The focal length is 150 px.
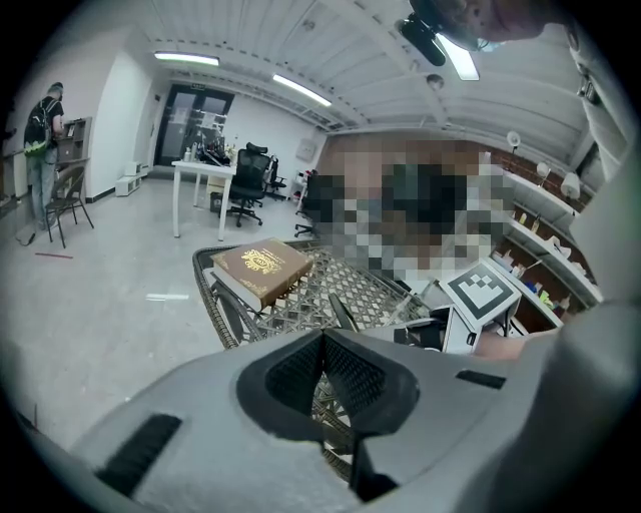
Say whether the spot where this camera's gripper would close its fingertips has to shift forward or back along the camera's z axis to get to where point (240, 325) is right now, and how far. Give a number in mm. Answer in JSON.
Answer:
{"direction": "forward", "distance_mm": 133}

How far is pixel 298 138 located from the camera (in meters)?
4.06

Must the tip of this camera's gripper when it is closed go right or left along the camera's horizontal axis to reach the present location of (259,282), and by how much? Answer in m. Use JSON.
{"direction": "left", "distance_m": 0.126}

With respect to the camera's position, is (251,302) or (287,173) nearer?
(251,302)

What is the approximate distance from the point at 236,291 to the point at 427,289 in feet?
7.74

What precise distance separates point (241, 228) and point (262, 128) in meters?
3.68

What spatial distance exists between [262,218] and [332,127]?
3927 mm

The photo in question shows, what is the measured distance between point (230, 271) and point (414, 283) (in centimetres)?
237.0

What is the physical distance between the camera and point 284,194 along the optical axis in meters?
4.87

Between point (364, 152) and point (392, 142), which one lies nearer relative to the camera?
point (392, 142)

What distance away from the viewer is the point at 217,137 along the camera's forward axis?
1.74m

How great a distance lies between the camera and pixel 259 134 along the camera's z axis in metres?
3.51

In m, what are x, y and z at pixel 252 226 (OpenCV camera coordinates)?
(-1.012, -0.436, 2.131)

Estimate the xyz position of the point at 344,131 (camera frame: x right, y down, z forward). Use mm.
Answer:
(662, -3516, 3539)

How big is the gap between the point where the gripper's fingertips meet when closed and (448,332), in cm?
10.4

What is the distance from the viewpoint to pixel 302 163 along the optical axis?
456.9cm

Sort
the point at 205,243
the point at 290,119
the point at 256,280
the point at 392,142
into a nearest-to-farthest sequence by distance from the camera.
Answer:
the point at 256,280
the point at 205,243
the point at 392,142
the point at 290,119

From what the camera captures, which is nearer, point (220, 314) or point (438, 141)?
point (220, 314)

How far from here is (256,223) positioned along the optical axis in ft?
7.42

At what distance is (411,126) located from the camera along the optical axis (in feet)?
6.70

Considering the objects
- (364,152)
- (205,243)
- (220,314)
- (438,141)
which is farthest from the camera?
(364,152)

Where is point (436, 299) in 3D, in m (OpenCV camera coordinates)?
(1.585, 0.592, 1.739)

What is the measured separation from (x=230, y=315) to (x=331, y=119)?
5.03 metres

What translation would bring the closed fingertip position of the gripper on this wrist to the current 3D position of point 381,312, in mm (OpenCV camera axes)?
(178, 119, 321)

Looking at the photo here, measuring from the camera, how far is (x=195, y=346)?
614 millimetres

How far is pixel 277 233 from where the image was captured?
2.23 meters

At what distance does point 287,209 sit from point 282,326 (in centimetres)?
375.7
